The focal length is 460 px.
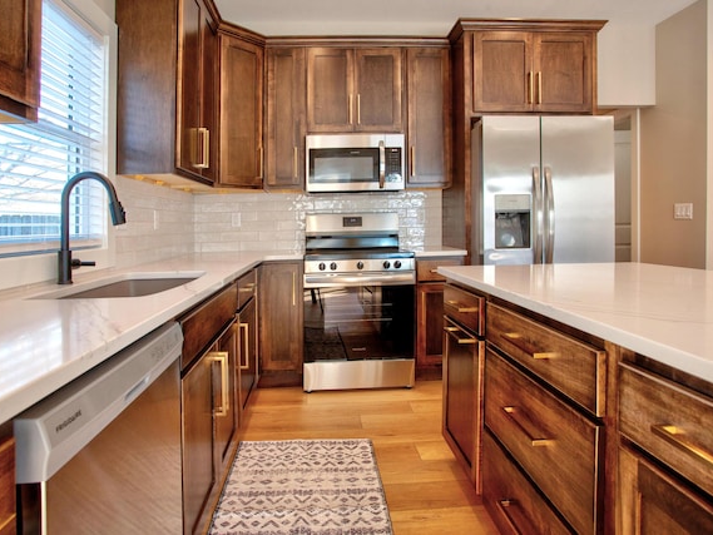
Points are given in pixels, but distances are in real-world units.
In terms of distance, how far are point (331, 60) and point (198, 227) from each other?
1644 mm

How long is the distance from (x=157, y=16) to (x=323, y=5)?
5.02 feet

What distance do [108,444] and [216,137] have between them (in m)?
2.56

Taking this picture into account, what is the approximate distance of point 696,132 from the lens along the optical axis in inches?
139

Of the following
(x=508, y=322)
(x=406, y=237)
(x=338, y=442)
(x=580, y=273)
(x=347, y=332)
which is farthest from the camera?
(x=406, y=237)

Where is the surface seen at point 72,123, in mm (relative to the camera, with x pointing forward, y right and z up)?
(1865, -1167, 591)

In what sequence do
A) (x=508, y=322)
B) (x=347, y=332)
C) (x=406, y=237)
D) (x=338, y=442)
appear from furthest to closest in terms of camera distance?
(x=406, y=237) > (x=347, y=332) > (x=338, y=442) > (x=508, y=322)

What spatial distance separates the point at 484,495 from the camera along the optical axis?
5.54 ft

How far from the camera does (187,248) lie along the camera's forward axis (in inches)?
136

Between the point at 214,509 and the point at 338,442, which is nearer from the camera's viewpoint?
the point at 214,509

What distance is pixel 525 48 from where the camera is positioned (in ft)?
11.0

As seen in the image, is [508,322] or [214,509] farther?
[214,509]

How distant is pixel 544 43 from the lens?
335cm

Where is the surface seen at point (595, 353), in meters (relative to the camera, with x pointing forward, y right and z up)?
(0.97, 0.49, -0.18)

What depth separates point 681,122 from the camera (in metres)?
3.69

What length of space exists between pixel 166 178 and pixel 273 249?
1299 millimetres

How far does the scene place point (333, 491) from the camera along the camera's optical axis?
1941mm

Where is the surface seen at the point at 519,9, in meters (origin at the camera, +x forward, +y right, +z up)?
(3.52, 1.22, 1.93)

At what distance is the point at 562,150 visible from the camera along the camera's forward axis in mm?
3240

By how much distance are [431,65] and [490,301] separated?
2504mm

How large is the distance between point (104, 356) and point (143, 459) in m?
0.35

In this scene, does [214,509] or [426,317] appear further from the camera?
[426,317]

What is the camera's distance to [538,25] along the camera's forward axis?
131 inches
